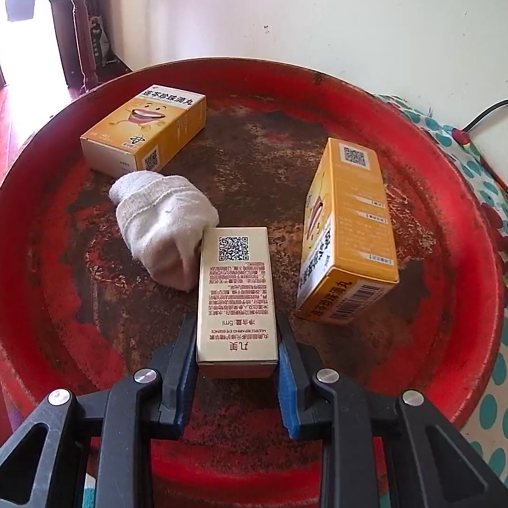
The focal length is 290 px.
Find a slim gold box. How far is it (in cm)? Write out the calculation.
Pixel: (236, 299)
Opposite edges: (197, 301), (274, 302)
Size in the image = sqrt((274 - 197)^2 + (302 - 301)^2) = 77 px
Real size: about 2.9 cm
Distance = focal length * real size / size in the image = 290 * 2.9 / 77 = 10.9 cm
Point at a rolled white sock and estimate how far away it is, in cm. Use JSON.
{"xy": [161, 220], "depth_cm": 12.1}
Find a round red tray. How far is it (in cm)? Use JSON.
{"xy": [16, 257], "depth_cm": 12.7}
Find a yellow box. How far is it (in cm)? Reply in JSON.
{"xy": [142, 128], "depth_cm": 16.7}
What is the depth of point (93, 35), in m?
1.40
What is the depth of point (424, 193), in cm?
20.5
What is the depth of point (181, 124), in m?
0.19
